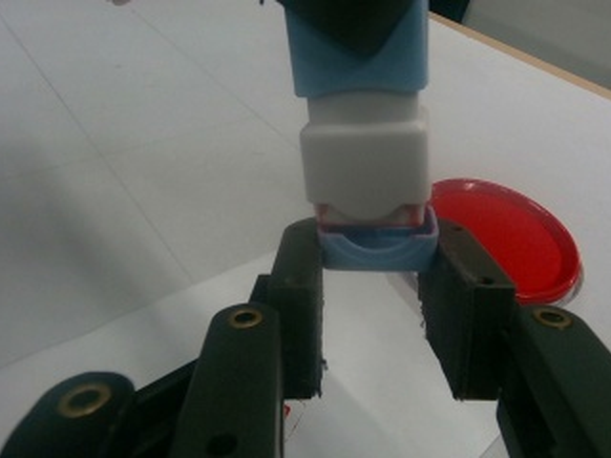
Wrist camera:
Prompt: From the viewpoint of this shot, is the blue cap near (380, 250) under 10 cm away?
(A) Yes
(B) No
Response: (A)

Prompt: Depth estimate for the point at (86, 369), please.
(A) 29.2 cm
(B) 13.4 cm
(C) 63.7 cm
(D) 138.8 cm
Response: (B)

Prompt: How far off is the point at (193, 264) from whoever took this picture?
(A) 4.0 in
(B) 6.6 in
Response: (B)

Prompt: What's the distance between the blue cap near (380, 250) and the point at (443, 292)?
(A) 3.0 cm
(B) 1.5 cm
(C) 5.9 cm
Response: (B)

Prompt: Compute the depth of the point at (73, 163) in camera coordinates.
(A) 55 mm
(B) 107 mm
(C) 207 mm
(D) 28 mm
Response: (C)

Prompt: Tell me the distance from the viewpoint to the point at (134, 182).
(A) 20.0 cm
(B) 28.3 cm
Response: (A)

